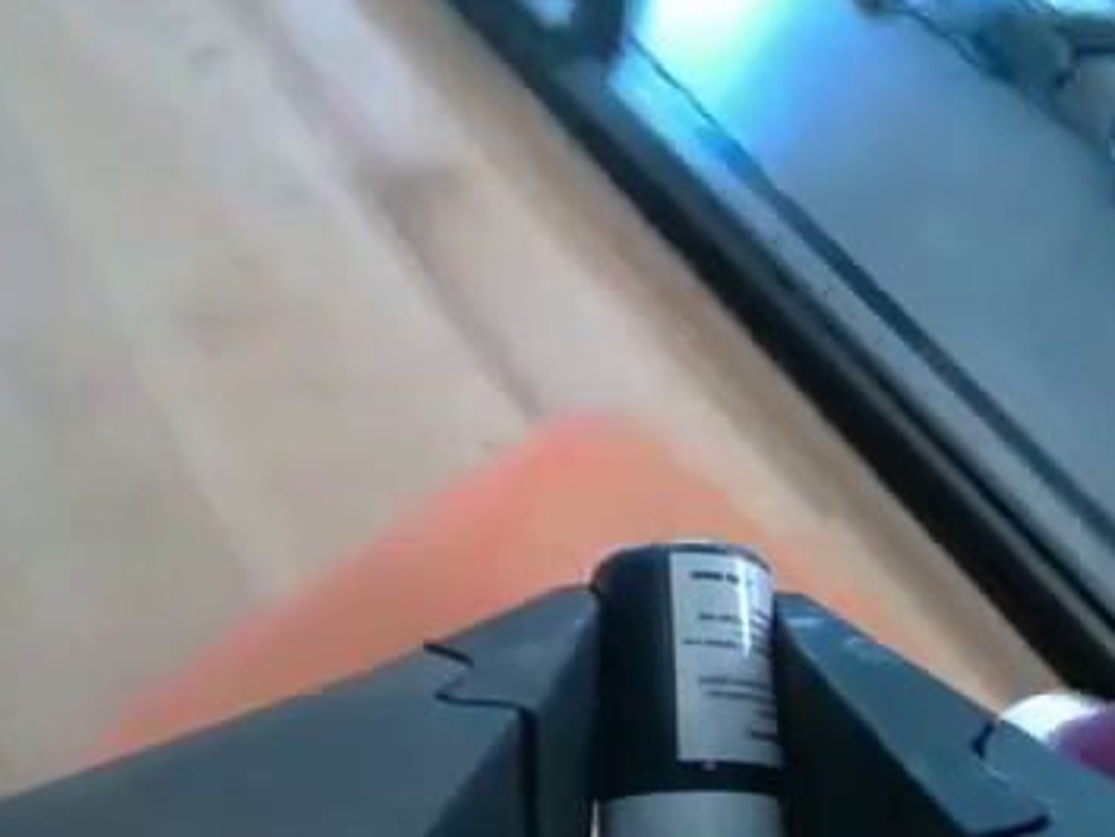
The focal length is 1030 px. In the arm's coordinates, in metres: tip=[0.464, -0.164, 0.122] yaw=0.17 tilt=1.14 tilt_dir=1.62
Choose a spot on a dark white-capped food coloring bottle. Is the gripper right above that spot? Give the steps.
Dark white-capped food coloring bottle: at (690, 674)
Where the gripper would land: (693, 629)
Error right in the picture ≈ -0.004 m
Error up in the picture ≈ -0.012 m
Picture right, in the arm's axes = (cos(yaw), sin(yaw)) = (cos(0.17), sin(0.17)) = (0.986, 0.169)
Picture up, in the arm's axes = (-sin(yaw), cos(yaw)) = (-0.169, 0.986)
Move = error right × picture right + error up × picture up = -0.004 × (0.986, 0.169) + (-0.012) × (-0.169, 0.986) = (-0.002, -0.013) m
Goal = tip + move = (0.464, -0.164) + (-0.002, -0.013) = (0.462, -0.177) m
Length of the move = √((-0.002)² + (-0.013)²) = 0.013 m
Lined up (within 0.02 m)? 0.013 < 0.02, so yes
